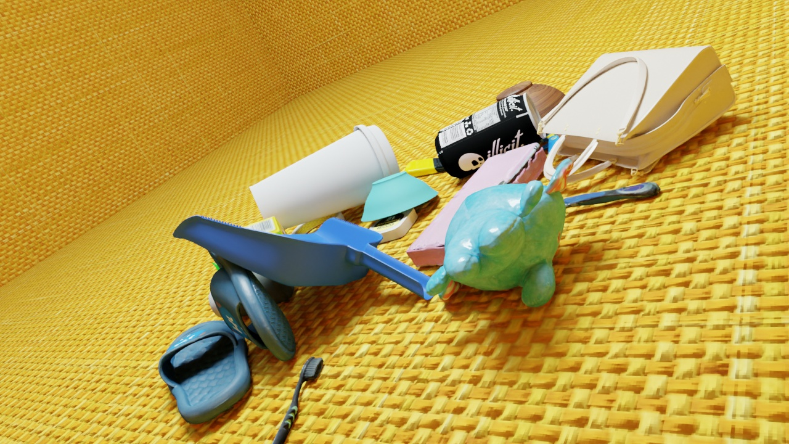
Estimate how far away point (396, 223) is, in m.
0.80
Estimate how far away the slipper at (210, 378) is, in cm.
64.9
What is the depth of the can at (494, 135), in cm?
82.7
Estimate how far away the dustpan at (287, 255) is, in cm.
65.1
